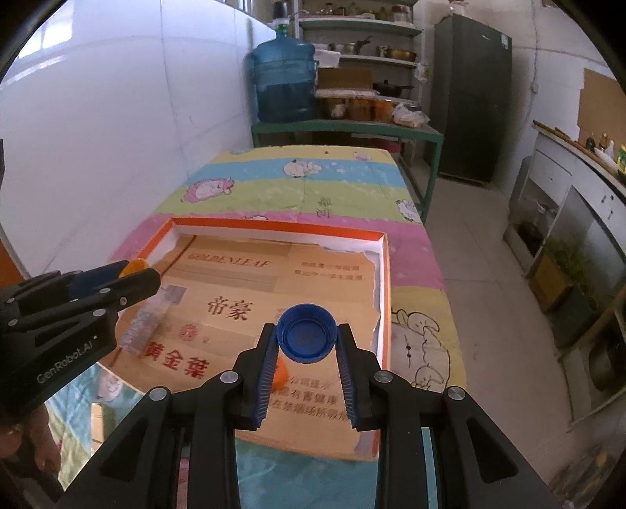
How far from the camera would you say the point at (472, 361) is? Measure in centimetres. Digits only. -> 66.5
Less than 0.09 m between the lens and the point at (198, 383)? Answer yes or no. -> no
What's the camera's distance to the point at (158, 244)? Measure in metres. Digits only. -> 0.287
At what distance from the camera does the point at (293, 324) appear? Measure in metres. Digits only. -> 0.119
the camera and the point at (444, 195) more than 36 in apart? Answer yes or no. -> yes
